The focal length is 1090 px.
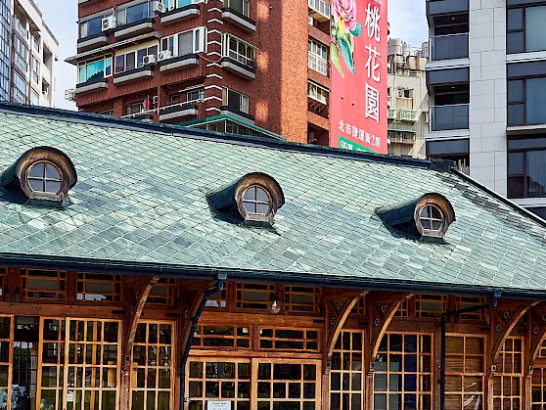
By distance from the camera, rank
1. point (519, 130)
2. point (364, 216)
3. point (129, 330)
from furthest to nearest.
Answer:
point (519, 130) → point (364, 216) → point (129, 330)

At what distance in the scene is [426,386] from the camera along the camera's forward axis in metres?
20.0

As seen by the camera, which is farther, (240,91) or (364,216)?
(240,91)

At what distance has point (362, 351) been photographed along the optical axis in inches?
762

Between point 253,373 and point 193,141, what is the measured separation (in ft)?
18.5

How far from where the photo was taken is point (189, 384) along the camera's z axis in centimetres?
1750

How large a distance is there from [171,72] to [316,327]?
113 feet

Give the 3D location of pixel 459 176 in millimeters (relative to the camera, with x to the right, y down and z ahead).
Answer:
(4326, -677, 25967)

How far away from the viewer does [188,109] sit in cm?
5118

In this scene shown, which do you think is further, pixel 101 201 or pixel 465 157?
pixel 465 157

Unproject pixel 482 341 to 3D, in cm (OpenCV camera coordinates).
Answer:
(384, 250, 2068)

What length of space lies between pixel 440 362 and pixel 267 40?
3592 centimetres

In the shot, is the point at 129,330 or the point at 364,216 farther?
the point at 364,216

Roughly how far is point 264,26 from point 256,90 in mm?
3254

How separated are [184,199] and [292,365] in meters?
3.33

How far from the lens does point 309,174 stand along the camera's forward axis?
2233 centimetres

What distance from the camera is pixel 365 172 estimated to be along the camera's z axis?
2366 centimetres

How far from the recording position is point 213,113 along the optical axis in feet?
163

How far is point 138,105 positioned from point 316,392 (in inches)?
1430

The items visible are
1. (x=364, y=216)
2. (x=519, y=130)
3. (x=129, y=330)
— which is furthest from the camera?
(x=519, y=130)

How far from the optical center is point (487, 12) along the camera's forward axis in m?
49.7

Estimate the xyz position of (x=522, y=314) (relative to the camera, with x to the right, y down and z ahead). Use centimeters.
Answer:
(442, 194, 2009)

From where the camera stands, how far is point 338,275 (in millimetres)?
17639
